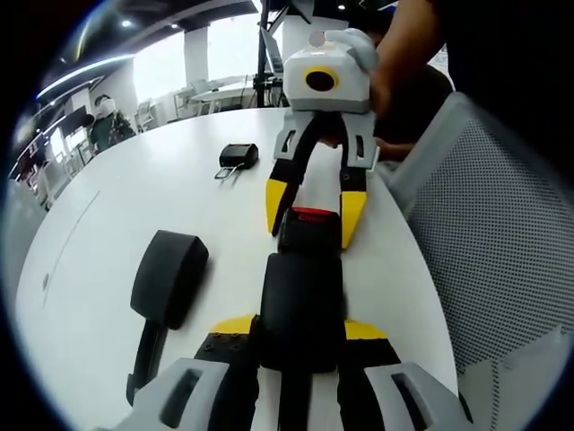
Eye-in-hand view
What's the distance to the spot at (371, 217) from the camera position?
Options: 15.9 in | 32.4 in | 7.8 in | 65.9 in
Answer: 7.8 in
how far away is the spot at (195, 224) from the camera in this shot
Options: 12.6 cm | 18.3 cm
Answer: 18.3 cm
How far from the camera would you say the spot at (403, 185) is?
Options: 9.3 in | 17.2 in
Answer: 9.3 in
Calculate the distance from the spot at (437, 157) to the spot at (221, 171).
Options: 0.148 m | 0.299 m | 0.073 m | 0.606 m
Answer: 0.299 m
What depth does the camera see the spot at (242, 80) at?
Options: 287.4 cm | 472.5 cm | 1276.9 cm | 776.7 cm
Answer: 287.4 cm
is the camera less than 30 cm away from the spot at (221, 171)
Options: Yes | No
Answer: Yes
